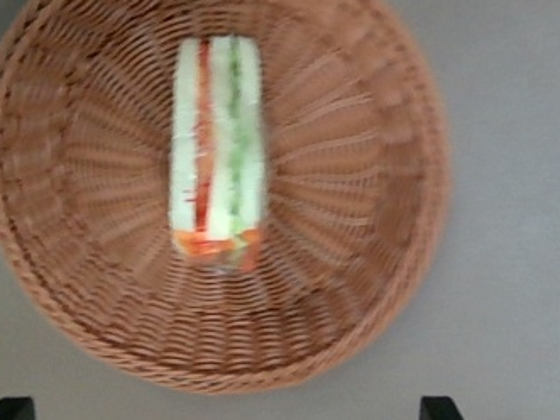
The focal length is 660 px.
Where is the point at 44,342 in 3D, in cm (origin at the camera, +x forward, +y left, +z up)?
(51.3, 18.0, -10.2)

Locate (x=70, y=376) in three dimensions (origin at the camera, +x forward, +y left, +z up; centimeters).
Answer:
(51.8, 16.2, -12.9)

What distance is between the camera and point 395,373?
0.48m

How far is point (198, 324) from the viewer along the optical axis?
1.530 feet

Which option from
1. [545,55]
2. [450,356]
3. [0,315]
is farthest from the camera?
[0,315]

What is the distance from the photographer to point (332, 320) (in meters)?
0.43

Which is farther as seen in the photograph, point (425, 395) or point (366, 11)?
point (425, 395)

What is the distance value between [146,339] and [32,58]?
0.20 m

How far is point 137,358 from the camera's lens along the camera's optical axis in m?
0.44

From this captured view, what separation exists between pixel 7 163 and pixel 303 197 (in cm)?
19.1

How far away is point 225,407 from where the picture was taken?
0.51 meters

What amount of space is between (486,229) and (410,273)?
0.08m

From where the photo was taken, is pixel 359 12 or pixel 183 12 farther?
pixel 183 12

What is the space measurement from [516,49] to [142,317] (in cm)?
30.6

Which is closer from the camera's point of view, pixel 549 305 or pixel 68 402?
pixel 549 305

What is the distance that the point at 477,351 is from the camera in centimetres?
46.6

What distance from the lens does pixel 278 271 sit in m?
0.45

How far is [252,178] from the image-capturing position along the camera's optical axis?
1.152 feet

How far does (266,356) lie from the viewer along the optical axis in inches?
17.39

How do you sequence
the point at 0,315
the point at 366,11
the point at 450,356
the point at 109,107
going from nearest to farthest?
the point at 366,11 < the point at 109,107 < the point at 450,356 < the point at 0,315

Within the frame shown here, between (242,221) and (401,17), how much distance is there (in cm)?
17.6

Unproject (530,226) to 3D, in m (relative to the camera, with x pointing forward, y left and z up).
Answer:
(0.436, -0.169, -0.011)

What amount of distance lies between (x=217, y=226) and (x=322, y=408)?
0.736 ft
